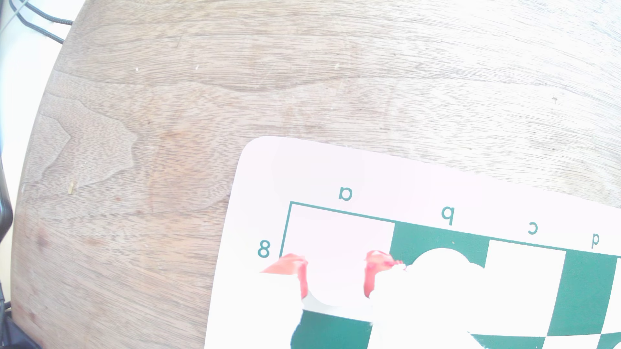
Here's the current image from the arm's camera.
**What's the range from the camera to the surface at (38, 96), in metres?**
0.165 m.

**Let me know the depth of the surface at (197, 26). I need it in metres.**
0.158 m.

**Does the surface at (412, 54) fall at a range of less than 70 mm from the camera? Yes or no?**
No.

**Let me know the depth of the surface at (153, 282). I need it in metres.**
0.142 m.

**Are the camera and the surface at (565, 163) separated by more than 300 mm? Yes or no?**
No.

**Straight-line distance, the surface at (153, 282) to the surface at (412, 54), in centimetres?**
13.9 cm.

